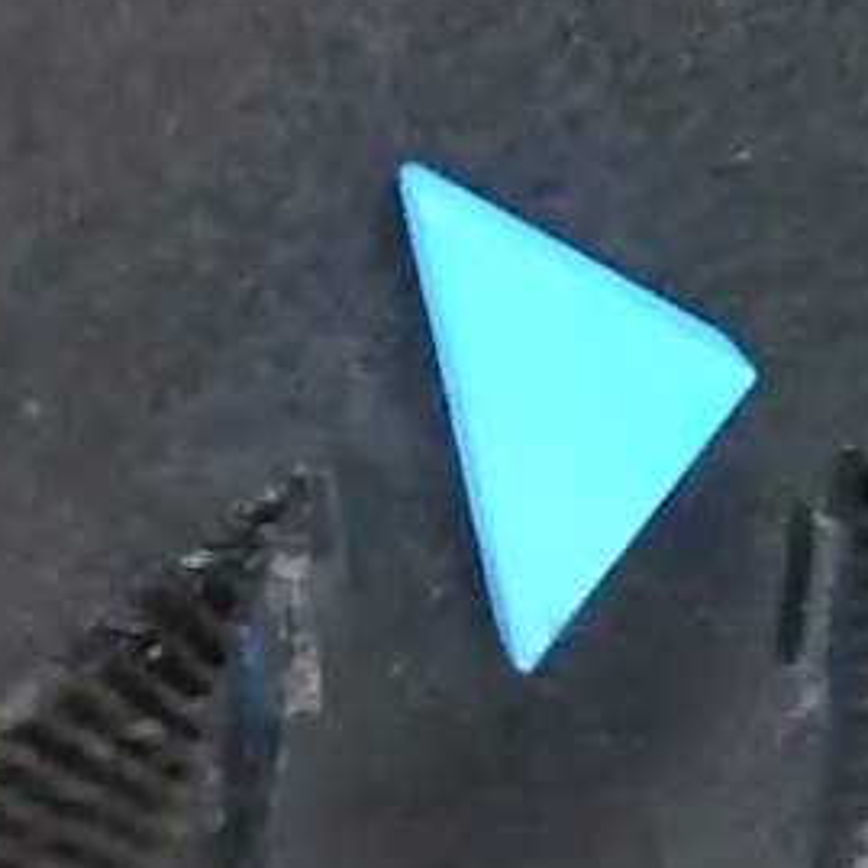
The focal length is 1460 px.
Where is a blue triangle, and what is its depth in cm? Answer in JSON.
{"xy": [588, 388], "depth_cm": 12.1}
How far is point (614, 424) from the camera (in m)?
0.12
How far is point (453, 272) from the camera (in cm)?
11.5
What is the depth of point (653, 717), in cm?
14.7
